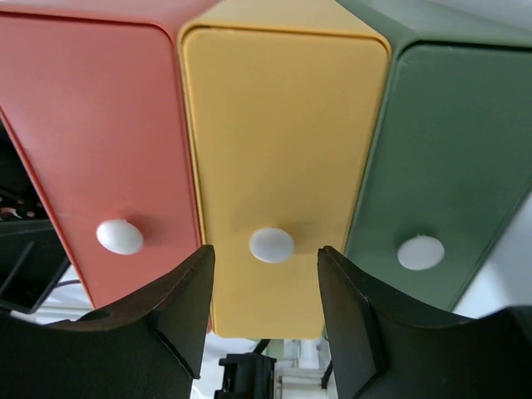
What's the forward offset of the yellow drawer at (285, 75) from the fingertips along the tool axis?
A: 24mm
B: 38mm
A
Measure the gap from the fingertips to the white knob at (117, 236).
A: 70mm
B: 18mm
C: 9mm
D: 36mm
A
How far left/right must the TCP travel to sit in line with the yellow drawer (mm)?
8mm right
